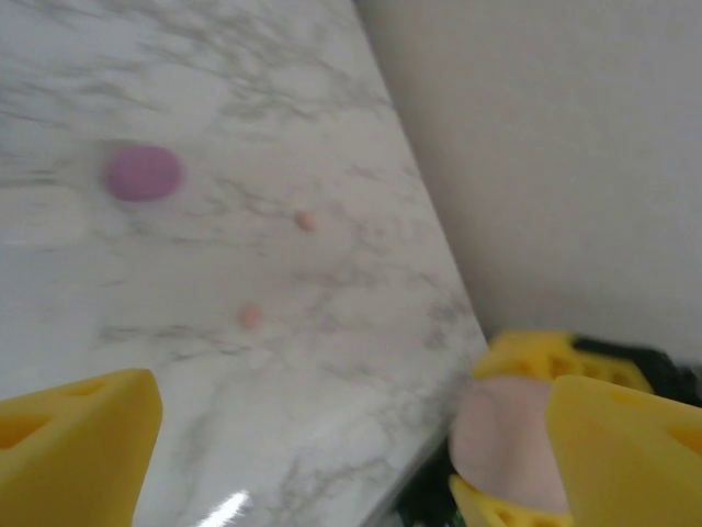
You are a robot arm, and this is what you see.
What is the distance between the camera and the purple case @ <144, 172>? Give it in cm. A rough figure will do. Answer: It's about 33 cm away.
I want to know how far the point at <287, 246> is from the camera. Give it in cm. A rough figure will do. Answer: Estimated at 46 cm.
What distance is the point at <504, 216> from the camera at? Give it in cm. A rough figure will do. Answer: I'd estimate 74 cm.
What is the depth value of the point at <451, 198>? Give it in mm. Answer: Looks like 786 mm.
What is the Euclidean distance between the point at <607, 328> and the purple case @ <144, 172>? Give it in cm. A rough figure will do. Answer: They're about 70 cm apart.
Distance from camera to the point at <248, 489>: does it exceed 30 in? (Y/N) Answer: N
